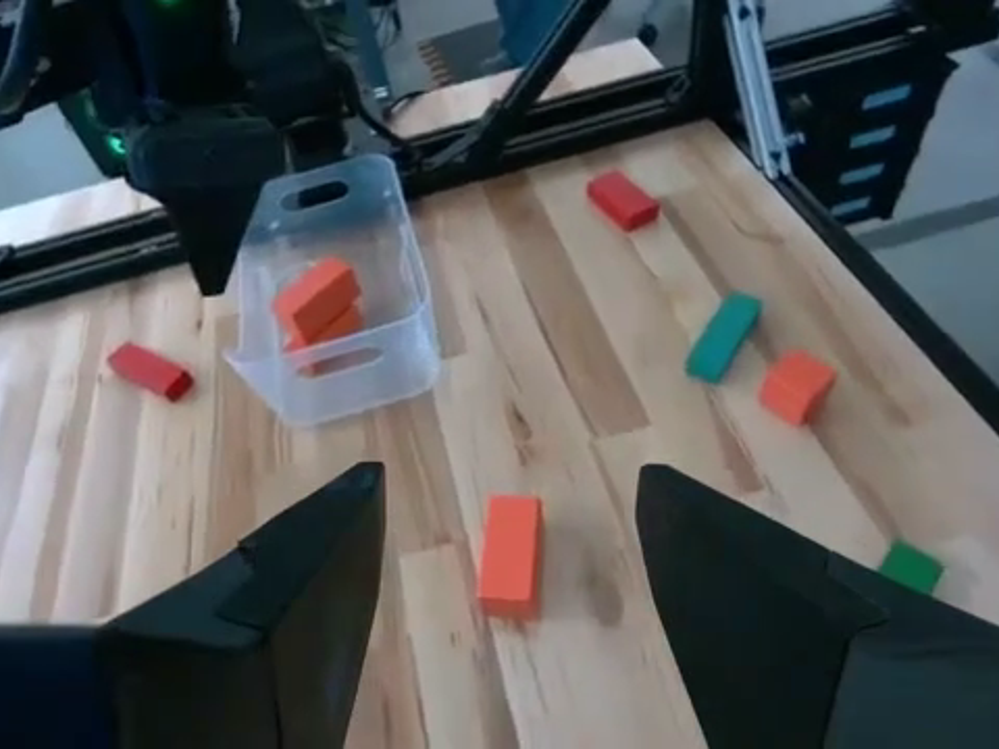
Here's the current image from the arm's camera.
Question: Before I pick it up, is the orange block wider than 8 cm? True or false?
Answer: false

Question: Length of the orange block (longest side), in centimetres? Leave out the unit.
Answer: 6.6

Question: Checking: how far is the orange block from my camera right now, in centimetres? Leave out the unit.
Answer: 36.6

